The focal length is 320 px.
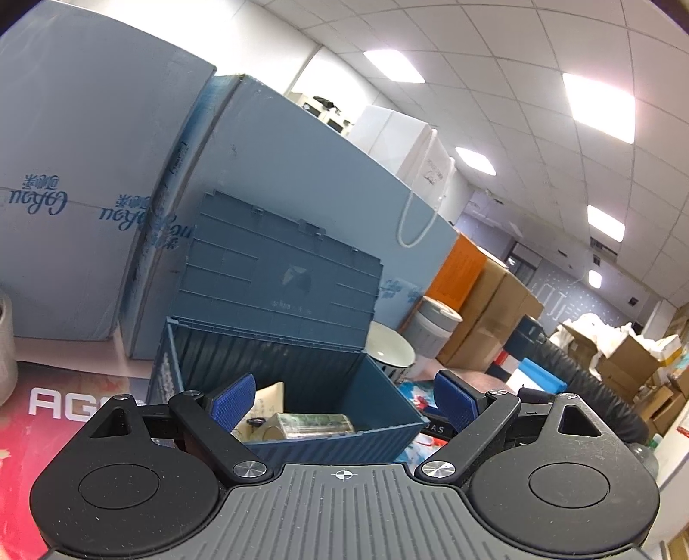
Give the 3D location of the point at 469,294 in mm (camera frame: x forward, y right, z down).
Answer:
(727, 295, -8)

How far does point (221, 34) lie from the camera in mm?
2387

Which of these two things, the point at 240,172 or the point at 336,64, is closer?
the point at 240,172

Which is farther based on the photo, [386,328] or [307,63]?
[307,63]

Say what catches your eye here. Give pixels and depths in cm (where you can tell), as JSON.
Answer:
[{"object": "printed mat", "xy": [52, 414]}, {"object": "small flat packet", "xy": [315, 424], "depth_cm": 24.8}, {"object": "light blue cartons", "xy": [302, 172], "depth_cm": 26.8}, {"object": "blue storage box", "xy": [275, 376], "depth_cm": 28.2}]

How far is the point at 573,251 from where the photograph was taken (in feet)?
15.111

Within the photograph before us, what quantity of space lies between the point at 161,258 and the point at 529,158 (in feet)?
13.429

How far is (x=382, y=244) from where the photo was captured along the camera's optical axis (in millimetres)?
402

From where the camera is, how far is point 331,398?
0.336 metres

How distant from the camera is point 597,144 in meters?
1.913

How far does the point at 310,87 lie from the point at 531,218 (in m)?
4.241

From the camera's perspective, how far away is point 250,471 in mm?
61

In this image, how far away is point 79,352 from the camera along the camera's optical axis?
21.6 centimetres

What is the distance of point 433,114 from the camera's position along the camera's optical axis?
370.6 centimetres

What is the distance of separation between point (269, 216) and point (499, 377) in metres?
0.682

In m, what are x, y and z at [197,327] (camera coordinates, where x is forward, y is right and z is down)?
(0.217, -0.107, 0.022)

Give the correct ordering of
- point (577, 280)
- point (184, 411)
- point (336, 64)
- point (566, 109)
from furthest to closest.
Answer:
1. point (577, 280)
2. point (336, 64)
3. point (566, 109)
4. point (184, 411)

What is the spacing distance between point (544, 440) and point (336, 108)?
4.023m
